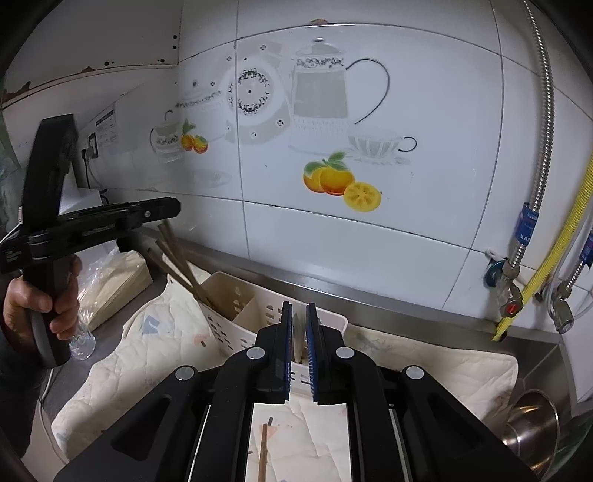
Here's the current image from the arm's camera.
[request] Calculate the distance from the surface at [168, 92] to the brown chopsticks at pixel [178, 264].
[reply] roughly 307 mm
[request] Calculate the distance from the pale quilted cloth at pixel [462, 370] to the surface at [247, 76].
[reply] roughly 545 mm
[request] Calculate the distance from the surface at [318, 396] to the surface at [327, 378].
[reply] roughly 7 mm
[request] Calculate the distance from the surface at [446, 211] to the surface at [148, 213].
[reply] roughly 306 mm
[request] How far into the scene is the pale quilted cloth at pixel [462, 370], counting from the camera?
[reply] roughly 264 mm
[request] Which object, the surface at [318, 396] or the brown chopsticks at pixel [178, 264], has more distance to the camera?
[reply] the brown chopsticks at pixel [178, 264]
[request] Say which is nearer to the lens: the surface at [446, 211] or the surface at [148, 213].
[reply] the surface at [148, 213]
